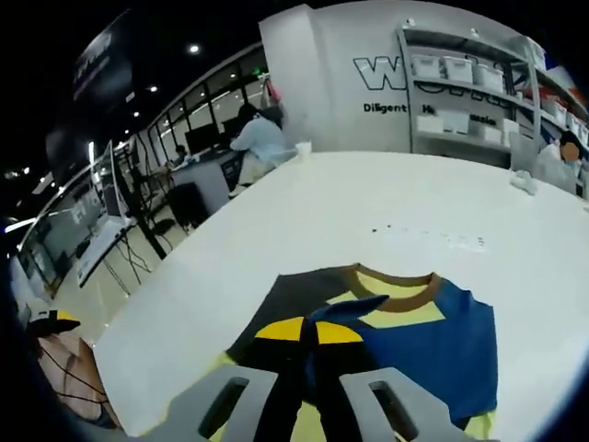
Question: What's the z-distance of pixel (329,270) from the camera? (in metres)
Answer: approx. 0.296 metres

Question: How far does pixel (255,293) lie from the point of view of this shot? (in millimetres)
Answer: approx. 291 millimetres

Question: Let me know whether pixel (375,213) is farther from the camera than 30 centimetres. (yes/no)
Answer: yes

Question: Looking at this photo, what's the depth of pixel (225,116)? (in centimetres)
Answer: approx. 322.0 centimetres

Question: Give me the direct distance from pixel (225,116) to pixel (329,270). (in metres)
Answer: approx. 4.102 metres

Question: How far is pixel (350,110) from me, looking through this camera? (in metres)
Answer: approx. 2.040 metres

